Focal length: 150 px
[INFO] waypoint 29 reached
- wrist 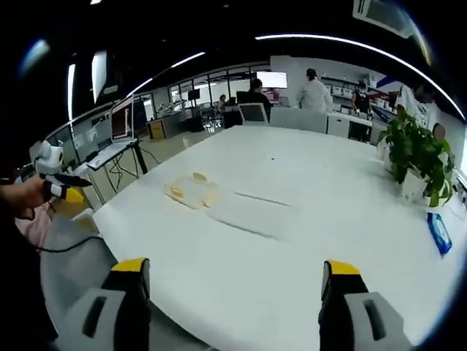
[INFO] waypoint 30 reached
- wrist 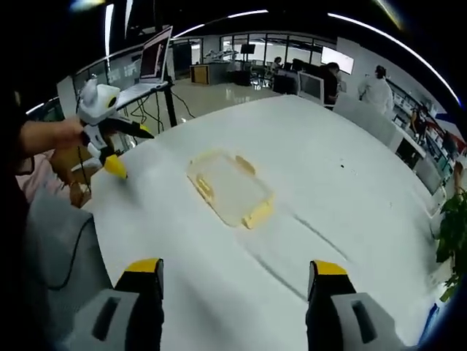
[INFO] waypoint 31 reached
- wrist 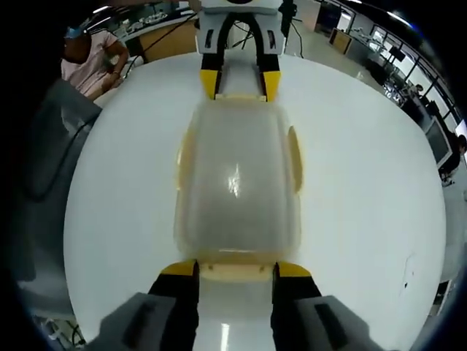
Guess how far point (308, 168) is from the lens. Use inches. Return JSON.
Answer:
{"answer_in": 5.9}
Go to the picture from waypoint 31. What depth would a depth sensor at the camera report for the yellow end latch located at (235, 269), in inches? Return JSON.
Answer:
{"answer_in": 4.1}
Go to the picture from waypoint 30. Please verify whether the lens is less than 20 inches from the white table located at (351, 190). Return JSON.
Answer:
{"answer": true}
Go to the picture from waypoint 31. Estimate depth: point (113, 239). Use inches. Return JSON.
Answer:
{"answer_in": 4.9}
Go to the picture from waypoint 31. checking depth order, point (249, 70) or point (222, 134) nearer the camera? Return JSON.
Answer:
{"answer": "point (222, 134)"}
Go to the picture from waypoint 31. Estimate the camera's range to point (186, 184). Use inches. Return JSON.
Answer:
{"answer_in": 5.4}
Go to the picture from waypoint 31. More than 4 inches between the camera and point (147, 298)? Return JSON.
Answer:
{"answer": false}
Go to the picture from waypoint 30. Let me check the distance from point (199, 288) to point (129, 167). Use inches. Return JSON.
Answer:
{"answer_in": 13.6}
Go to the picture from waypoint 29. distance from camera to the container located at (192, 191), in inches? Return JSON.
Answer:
{"answer_in": 17.9}
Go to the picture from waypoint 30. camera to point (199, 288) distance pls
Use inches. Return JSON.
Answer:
{"answer_in": 7.0}
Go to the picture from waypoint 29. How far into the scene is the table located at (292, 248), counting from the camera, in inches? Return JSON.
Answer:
{"answer_in": 10.2}
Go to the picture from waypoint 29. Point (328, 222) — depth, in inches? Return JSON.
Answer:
{"answer_in": 11.5}
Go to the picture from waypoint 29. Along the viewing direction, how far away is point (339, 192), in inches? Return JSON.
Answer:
{"answer_in": 14.7}
